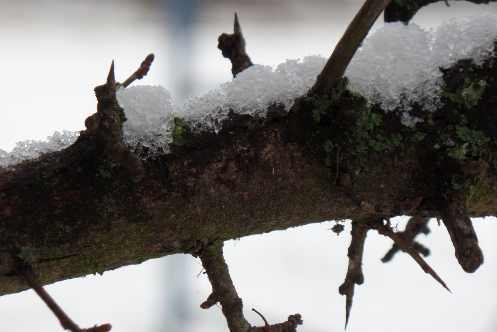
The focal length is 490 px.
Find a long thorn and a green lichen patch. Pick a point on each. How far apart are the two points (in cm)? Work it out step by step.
Long thorn: pixel (409, 250), depth ≈ 10.5 cm
Green lichen patch: pixel (466, 92), depth ≈ 10.7 cm
Difference in the image plane ≈ 3.7 cm
Depth difference = 10.7 - 10.5 = 0.2 cm
Total distance = √(difference in the image plane² + depth difference²) = √(3.7² + 0.2²) = 3.7 cm
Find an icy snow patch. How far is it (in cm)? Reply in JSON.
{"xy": [367, 74], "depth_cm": 11.3}
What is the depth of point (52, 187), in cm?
10.0
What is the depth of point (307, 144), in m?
0.108
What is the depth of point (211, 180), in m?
0.106
